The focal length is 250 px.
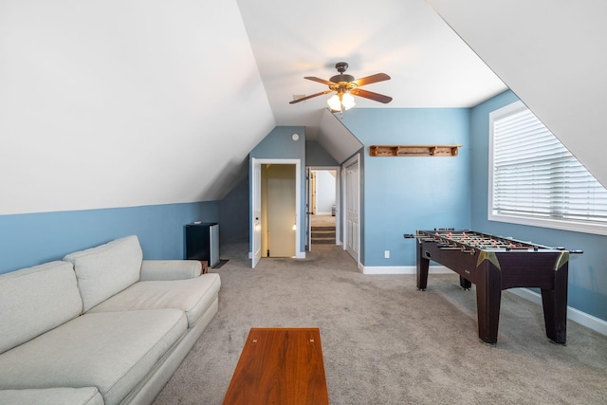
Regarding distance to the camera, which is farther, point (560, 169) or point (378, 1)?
point (560, 169)

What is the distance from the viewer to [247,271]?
4203 mm

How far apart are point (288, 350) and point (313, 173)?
9.38 metres

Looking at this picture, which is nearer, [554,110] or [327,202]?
[554,110]

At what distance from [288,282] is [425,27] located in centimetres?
336

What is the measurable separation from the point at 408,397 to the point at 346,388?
0.39 m

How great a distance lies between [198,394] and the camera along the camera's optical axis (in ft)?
5.22

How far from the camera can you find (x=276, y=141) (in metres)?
4.85

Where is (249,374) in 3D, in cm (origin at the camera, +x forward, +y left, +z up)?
(124, 27, -86)

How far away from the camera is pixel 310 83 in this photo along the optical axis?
10.5ft

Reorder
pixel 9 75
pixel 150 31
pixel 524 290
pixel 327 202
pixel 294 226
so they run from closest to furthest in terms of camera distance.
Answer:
pixel 9 75
pixel 150 31
pixel 524 290
pixel 294 226
pixel 327 202

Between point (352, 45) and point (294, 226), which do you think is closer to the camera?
point (352, 45)

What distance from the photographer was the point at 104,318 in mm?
1672

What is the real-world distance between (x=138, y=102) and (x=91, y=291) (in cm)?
148

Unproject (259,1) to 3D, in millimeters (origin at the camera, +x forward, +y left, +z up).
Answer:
(1881, 336, 1533)

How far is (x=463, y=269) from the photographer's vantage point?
241cm

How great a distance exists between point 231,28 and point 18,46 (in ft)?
4.57

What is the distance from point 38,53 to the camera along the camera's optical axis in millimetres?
1202

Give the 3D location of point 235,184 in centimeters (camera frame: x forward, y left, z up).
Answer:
(665, 183, 49)

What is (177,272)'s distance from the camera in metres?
2.51

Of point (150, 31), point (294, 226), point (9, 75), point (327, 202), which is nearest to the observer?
point (9, 75)

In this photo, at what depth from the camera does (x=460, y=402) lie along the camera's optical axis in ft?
5.05

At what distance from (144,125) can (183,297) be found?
4.87 ft
